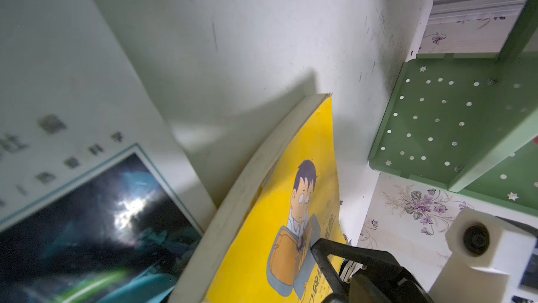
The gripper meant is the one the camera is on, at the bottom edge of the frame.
(1) What distance along the pointing axis separates the jaws from the yellow cartoon-man book at <269, 286>? (in cm)
Solution: Depth-wise, along the approach, the yellow cartoon-man book at <269, 286> lies in front of the fingers by 1.4 cm.
(2) what's the side-to-side gap from the fingers to the yellow cartoon-man book at <269, 286>
(in cm)
Solution: The arm's lateral step to align the jaws with the yellow cartoon-man book at <269, 286> is 0.2 cm left.
